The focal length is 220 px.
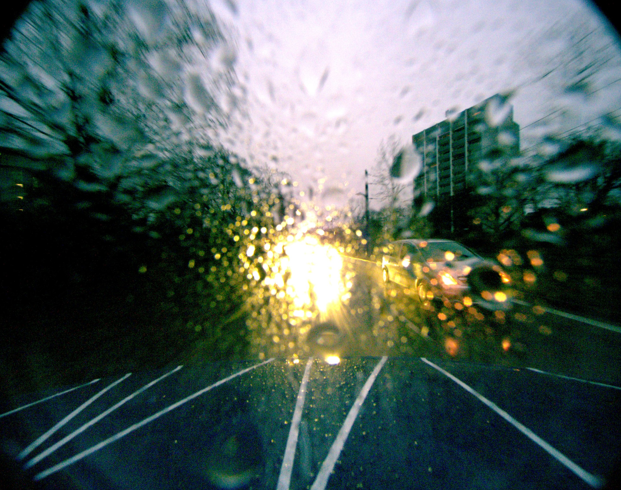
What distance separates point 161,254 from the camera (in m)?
9.47

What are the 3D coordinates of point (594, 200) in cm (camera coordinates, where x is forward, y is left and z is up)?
(2306, -3020, 477)

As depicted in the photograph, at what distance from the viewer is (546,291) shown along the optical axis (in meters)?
6.14

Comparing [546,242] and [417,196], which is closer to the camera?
[546,242]

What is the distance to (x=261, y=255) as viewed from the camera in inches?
790

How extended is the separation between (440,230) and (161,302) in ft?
182

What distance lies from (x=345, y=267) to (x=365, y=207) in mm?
11976

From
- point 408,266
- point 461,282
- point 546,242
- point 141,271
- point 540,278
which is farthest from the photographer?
point 546,242

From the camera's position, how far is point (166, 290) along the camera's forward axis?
6532 millimetres

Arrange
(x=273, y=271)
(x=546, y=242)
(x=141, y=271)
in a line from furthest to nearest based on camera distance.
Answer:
1. (x=546, y=242)
2. (x=273, y=271)
3. (x=141, y=271)

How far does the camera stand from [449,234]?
143ft

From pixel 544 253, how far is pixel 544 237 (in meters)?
4.20

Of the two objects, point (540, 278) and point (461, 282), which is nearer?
point (461, 282)

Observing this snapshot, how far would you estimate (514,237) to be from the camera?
2860cm

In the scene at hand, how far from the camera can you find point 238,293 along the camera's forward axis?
7152 millimetres

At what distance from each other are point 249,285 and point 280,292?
5.21 feet

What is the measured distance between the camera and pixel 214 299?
6386 mm

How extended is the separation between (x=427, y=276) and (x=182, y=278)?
7.91 meters

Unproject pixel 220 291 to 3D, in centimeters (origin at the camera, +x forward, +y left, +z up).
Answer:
(729, 302, -154)

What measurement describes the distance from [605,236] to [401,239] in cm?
4014

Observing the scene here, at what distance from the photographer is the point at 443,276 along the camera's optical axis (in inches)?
209

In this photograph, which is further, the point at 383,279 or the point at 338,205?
the point at 338,205

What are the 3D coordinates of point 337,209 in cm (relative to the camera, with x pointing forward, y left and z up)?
(3532, -430, 579)
